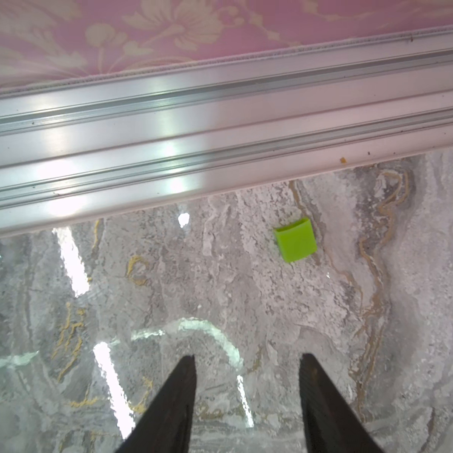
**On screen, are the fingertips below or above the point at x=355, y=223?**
Below

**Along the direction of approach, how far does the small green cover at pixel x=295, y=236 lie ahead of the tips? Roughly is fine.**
50 millimeters

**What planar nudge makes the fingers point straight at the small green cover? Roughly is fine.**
Right 24 millimeters; up 24 millimeters

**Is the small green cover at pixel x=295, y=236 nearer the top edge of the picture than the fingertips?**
Yes

